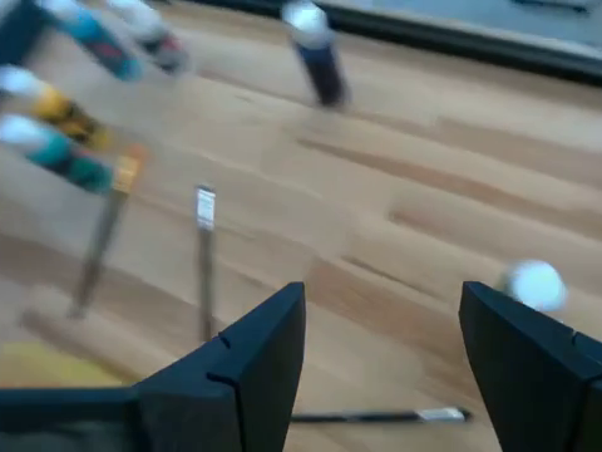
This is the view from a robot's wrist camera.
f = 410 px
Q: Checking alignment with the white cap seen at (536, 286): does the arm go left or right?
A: right
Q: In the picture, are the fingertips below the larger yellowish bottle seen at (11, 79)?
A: yes
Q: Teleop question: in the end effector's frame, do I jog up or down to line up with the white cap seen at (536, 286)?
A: down
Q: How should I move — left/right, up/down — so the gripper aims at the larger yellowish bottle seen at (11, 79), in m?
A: left 0.321 m / up 0.053 m
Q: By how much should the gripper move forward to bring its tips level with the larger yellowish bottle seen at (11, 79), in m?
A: 0.293 m
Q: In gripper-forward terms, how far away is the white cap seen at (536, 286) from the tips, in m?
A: 0.104 m
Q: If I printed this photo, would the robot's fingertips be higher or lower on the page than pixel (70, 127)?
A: lower
